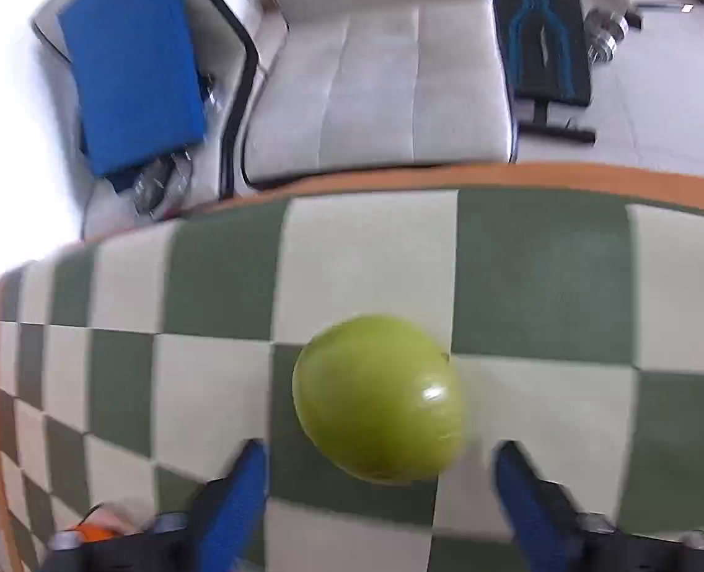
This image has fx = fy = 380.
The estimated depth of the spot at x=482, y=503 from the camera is 0.123 m.
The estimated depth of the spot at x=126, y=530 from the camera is 0.159 m.
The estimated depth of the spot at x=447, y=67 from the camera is 0.505 m.
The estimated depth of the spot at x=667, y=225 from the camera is 0.120 m.
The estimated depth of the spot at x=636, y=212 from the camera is 0.126 m.
